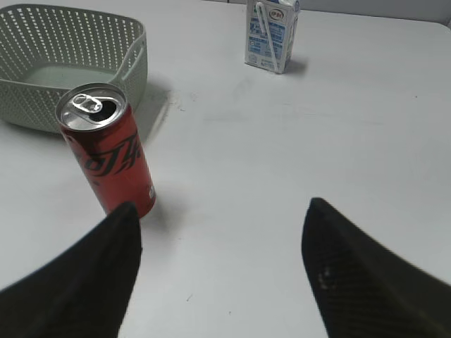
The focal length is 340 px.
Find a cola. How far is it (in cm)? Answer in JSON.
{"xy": [109, 158], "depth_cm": 28.2}
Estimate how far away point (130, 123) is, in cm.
28.0
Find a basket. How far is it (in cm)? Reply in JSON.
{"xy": [35, 104], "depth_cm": 38.8}
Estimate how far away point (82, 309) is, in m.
0.073
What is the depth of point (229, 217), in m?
0.375
